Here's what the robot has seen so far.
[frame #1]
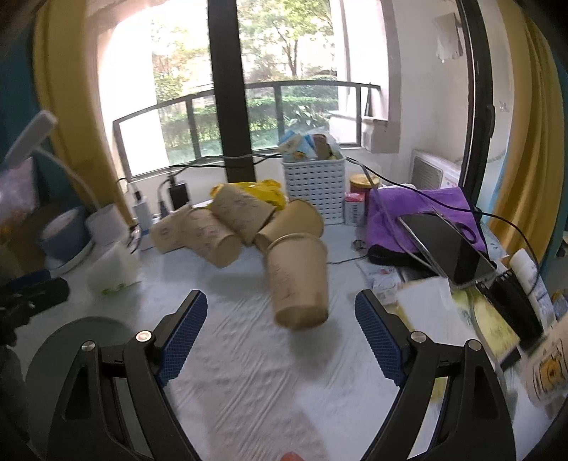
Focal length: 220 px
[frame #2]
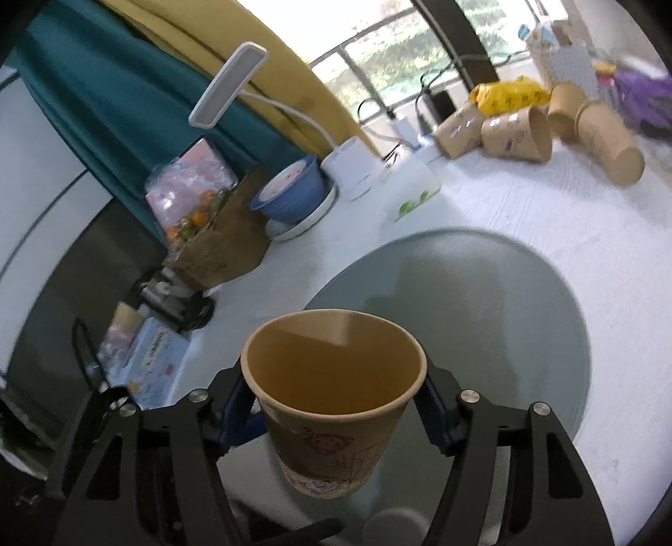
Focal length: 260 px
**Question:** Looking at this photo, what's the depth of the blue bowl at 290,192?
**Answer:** approximately 441 millimetres

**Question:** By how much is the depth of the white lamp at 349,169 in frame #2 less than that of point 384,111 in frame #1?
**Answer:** 1181 millimetres

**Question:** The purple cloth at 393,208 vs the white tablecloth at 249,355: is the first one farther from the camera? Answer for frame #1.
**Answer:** yes

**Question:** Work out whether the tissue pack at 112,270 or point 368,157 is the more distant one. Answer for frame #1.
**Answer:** point 368,157

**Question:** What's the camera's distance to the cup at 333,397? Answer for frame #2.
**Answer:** approximately 127 millimetres

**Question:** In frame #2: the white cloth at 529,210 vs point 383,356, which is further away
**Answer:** the white cloth at 529,210

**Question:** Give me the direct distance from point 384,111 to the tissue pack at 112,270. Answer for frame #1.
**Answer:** approximately 2191 millimetres

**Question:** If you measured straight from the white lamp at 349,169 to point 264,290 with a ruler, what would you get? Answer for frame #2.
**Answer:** approximately 269 millimetres

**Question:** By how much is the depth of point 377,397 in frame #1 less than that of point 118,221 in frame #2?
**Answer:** 359 millimetres

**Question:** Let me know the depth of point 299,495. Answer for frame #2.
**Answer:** approximately 171 millimetres

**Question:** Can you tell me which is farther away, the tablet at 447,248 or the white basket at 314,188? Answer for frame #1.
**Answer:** the white basket

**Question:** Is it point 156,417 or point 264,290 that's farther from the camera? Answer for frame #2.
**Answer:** point 264,290

